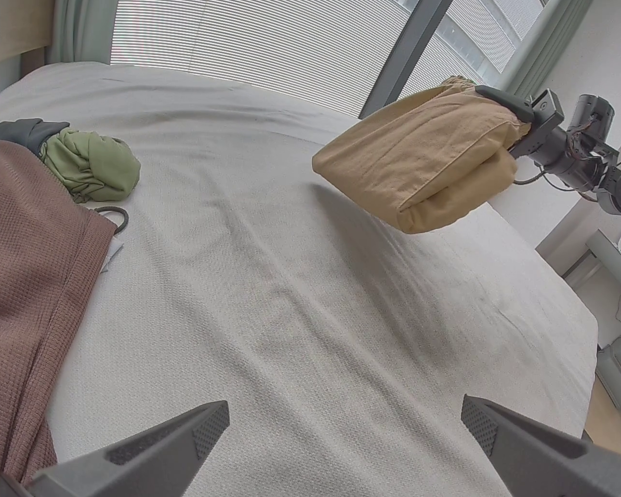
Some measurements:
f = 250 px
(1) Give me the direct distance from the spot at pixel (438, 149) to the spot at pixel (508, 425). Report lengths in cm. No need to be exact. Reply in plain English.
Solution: The Euclidean distance from the spot at pixel (438, 149) to the spot at pixel (508, 425) measures 24 centimetres.
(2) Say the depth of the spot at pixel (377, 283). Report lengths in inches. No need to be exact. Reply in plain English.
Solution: The camera is separated from the spot at pixel (377, 283) by 11 inches.
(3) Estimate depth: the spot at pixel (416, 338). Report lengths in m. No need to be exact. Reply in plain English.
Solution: The estimated depth of the spot at pixel (416, 338) from the camera is 0.24 metres.
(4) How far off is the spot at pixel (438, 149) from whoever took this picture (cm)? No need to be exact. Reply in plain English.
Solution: From where the picture was taken, the spot at pixel (438, 149) is about 22 centimetres away.
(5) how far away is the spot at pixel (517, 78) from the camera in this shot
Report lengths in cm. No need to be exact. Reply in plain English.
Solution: The spot at pixel (517, 78) lies at roughly 122 centimetres from the camera.
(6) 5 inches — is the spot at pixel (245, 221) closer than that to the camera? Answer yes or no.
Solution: no
